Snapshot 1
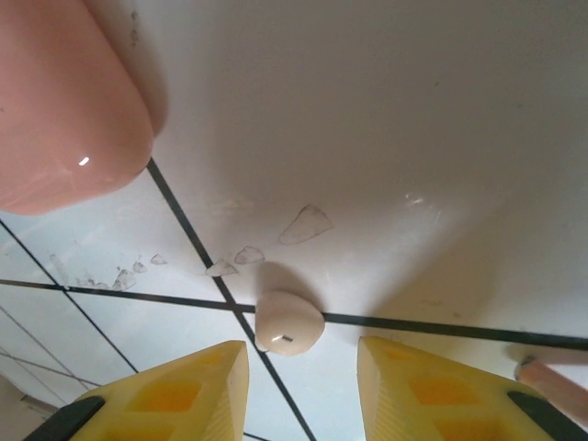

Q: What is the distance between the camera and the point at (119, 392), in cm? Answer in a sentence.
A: The depth at the point at (119, 392) is 6.6 centimetres.
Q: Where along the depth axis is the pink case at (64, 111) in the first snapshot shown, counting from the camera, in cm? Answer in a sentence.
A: The distance between the lens and the pink case at (64, 111) in the first snapshot shown is 6.2 centimetres.
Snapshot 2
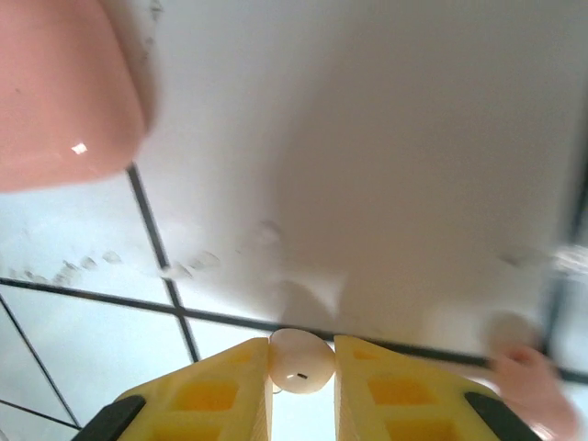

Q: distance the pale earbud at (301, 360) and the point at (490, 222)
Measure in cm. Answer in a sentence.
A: The 3D distance between the pale earbud at (301, 360) and the point at (490, 222) comes to 5.7 centimetres.
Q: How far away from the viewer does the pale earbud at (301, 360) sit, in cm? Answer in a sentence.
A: The depth of the pale earbud at (301, 360) is 9.5 centimetres.
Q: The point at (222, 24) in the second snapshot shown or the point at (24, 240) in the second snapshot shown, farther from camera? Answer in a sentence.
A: Ranking the point at (222, 24) in the second snapshot shown and the point at (24, 240) in the second snapshot shown by depth, the farther comes out as the point at (24, 240) in the second snapshot shown.
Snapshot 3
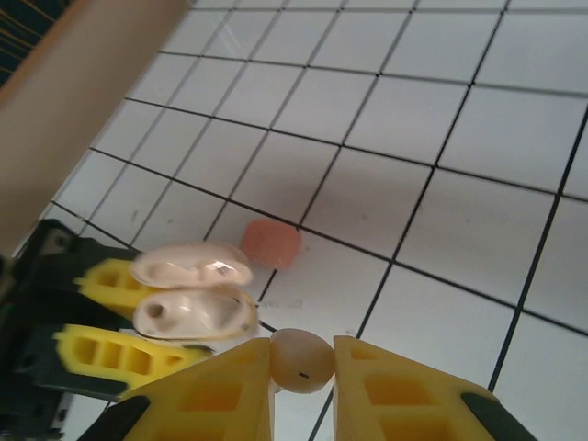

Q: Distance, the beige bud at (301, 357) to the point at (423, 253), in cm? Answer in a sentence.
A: The real-world distance between the beige bud at (301, 357) and the point at (423, 253) is approximately 25.0 centimetres.
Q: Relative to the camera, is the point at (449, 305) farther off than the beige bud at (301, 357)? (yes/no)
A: yes
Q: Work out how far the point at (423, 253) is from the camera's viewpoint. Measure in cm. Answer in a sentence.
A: The estimated depth of the point at (423, 253) from the camera is 30.9 centimetres.
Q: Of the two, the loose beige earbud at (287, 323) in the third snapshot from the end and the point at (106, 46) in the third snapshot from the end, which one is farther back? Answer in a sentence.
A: Between the point at (106, 46) in the third snapshot from the end and the loose beige earbud at (287, 323) in the third snapshot from the end, the one that lies farther from the camera is the loose beige earbud at (287, 323) in the third snapshot from the end.
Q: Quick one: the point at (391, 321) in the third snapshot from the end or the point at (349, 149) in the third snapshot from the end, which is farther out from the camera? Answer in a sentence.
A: Comparing the point at (391, 321) in the third snapshot from the end and the point at (349, 149) in the third snapshot from the end, the more distant object is the point at (391, 321) in the third snapshot from the end.
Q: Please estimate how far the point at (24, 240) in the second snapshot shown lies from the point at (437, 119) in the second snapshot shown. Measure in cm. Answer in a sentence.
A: The point at (24, 240) in the second snapshot shown and the point at (437, 119) in the second snapshot shown are 14.1 centimetres apart.
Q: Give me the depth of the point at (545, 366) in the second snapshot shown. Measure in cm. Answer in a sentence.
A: Seen from the camera, the point at (545, 366) in the second snapshot shown lies at a depth of 7.5 centimetres.
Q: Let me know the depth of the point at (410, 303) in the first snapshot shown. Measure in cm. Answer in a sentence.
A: The distance between the lens and the point at (410, 303) in the first snapshot shown is 8.0 centimetres.
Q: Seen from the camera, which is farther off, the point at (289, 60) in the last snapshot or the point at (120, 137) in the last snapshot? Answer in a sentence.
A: Of the two, the point at (289, 60) in the last snapshot and the point at (120, 137) in the last snapshot, the farther is the point at (120, 137) in the last snapshot.
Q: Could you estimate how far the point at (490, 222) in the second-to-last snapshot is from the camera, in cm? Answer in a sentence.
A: The distance between the lens and the point at (490, 222) in the second-to-last snapshot is 7.0 centimetres.
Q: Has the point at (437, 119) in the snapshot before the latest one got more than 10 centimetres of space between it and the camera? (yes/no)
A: no
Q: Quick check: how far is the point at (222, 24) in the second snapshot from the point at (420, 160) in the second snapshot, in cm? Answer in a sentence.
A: A straight line from the point at (222, 24) in the second snapshot to the point at (420, 160) in the second snapshot would be 4.6 centimetres long.
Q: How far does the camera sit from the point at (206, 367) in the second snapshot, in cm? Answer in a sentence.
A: The point at (206, 367) in the second snapshot appears at a camera distance of 7.4 centimetres.
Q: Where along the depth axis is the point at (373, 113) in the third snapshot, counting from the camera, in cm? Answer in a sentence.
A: Relative to the camera, the point at (373, 113) in the third snapshot sits at a depth of 39.0 centimetres.
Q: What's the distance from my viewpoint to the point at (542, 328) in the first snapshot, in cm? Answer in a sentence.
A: Seen from the camera, the point at (542, 328) in the first snapshot lies at a depth of 7.0 centimetres.
